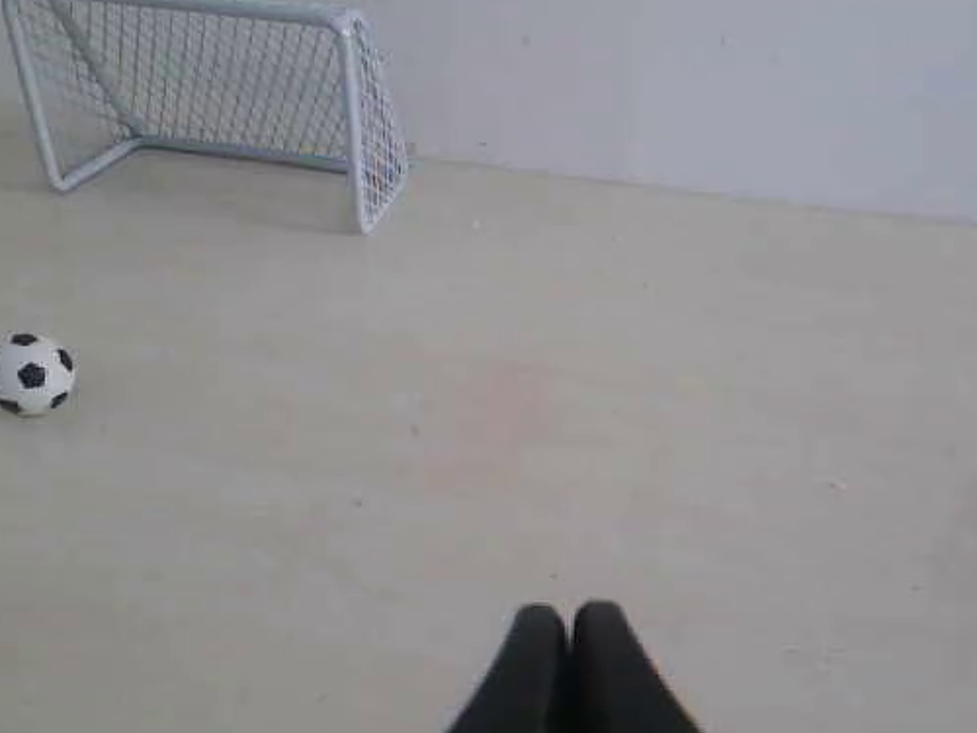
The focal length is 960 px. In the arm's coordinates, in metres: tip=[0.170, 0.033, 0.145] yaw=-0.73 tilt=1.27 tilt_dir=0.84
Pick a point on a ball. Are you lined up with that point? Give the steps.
Ball: pixel (28, 374)
Where the gripper would land, going straight down: below the image
Error right in the image: about -0.222 m
Error up in the image: about 0.255 m
Image right, in the arm's axes = (cos(yaw), sin(yaw)) = (cos(-0.73), sin(-0.73)) = (0.745, -0.667)
Image up, in the arm's axes = (-sin(yaw), cos(yaw)) = (0.667, 0.745)
Move = error right * image right + error up * image up = -0.222 * (0.745, -0.667) + 0.255 * (0.667, 0.745) = (0.005, 0.338) m
Goal = tip + move = (0.170, 0.033) + (0.005, 0.338) = (0.175, 0.371) m
Distance to move = sqrt(0.005^2 + 0.338^2) = 0.338 m
Lined up (within 0.02 m)? 0.338 >= 0.02, so no
